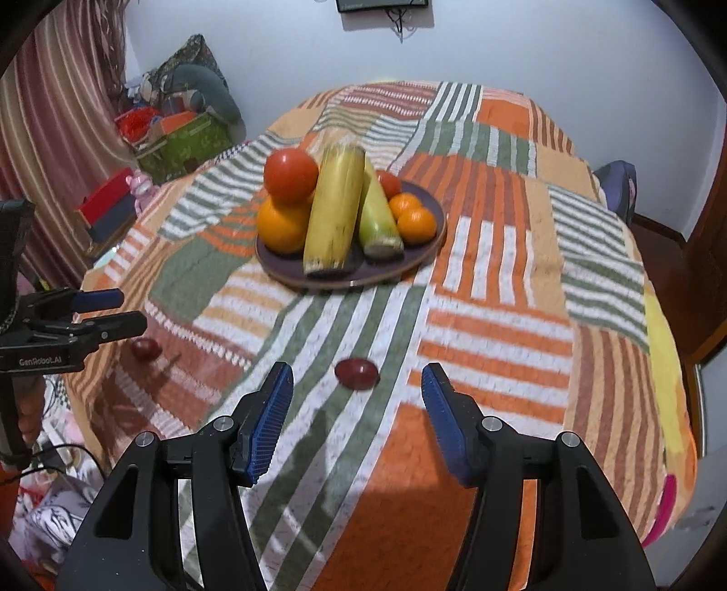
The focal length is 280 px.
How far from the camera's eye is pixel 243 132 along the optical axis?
1.414m

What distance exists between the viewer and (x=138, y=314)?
0.157m

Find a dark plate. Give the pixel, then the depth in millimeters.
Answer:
[427, 255], 227 millimeters

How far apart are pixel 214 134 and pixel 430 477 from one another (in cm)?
179.5

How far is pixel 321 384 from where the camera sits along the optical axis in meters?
0.176

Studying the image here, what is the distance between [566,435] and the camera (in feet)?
0.199

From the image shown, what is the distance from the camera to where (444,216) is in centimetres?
25.5

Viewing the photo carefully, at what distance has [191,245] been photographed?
29.6 cm

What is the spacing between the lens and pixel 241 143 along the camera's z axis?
4.842 feet

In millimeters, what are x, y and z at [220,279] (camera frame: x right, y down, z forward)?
(-139, -22, 264)

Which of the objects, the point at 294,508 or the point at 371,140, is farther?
the point at 371,140

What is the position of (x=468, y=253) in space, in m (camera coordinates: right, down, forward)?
(0.102, -0.043, 0.236)

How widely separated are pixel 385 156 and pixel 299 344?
0.322 m

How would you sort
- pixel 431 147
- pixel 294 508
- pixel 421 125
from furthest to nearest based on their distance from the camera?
pixel 421 125 → pixel 431 147 → pixel 294 508

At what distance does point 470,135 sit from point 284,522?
54.6cm

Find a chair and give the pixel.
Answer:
(618, 182)

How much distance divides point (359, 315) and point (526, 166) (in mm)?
385

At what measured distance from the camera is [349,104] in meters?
0.478

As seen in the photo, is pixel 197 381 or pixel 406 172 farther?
pixel 406 172
